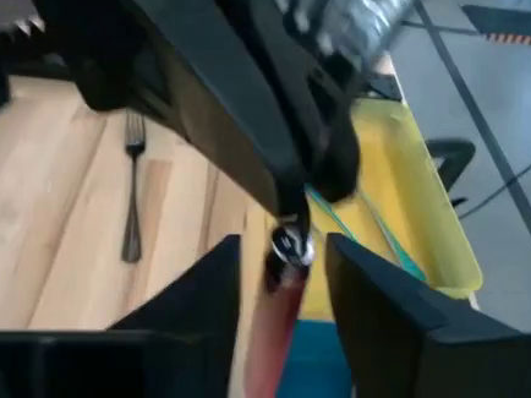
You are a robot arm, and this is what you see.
- Of the two sideways gaps around the grey fork at (135, 140), is the gap to the left border the larger one?
- no
- For a person standing where the camera is and facing the same way, which hand, left or right, is farther from the grey fork at (135, 140)?
- right
